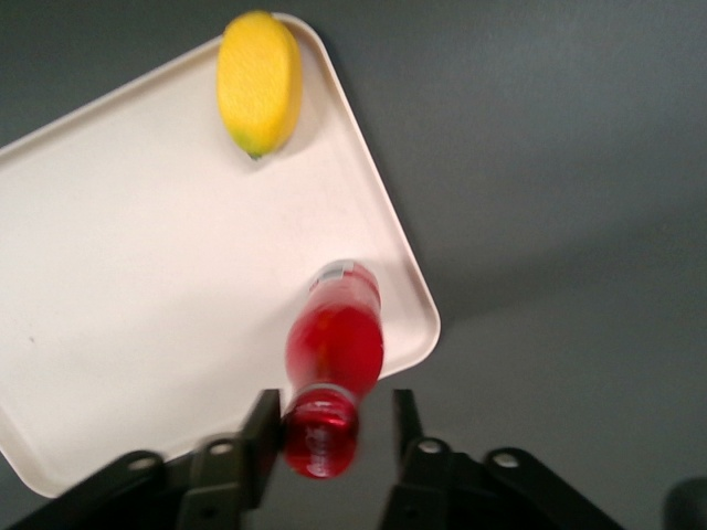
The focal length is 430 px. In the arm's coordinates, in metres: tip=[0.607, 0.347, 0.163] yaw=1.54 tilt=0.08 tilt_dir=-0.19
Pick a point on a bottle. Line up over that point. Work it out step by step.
Bottle: at (335, 339)
Going straight down, the gripper lands at: (331, 411)
Gap right in the image ≈ -0.001 m
Gap up in the image ≈ 0.012 m
Image right, in the arm's axes = (cos(yaw), sin(yaw)) = (cos(1.54), sin(1.54)) = (0.031, 1.000)
Image up, in the arm's axes = (-sin(yaw), cos(yaw)) = (-1.000, 0.031)
Move = gap right × image right + gap up × image up = -0.001 × (0.031, 1.000) + 0.012 × (-1.000, 0.031) = (-0.012, -0.001) m
Goal = tip + move = (0.607, 0.347) + (-0.012, -0.001) = (0.595, 0.346) m
Length of the move = √((-0.012)² + (-0.001)²) = 0.012 m
Lined up to begin with (within 0.02 m)? 0.012 < 0.02, so yes
